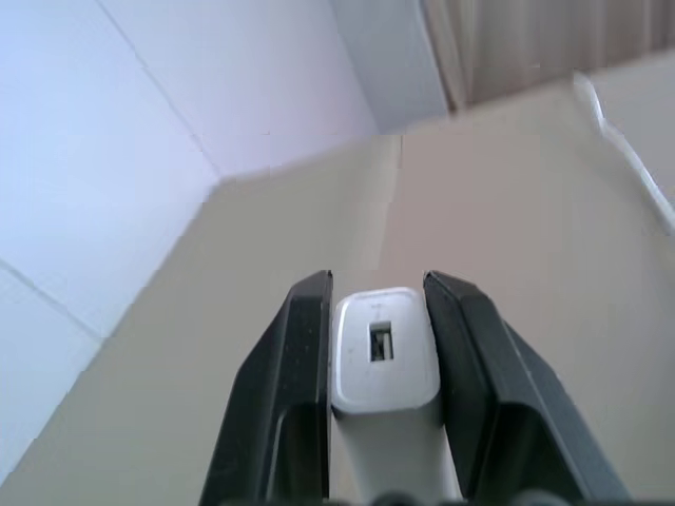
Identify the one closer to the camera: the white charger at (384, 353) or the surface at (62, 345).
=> the white charger at (384, 353)
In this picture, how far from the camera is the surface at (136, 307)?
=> 603 millimetres
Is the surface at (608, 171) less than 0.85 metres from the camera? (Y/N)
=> Y
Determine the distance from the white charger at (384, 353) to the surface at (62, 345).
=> 562 millimetres
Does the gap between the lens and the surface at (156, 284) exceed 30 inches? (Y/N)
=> N
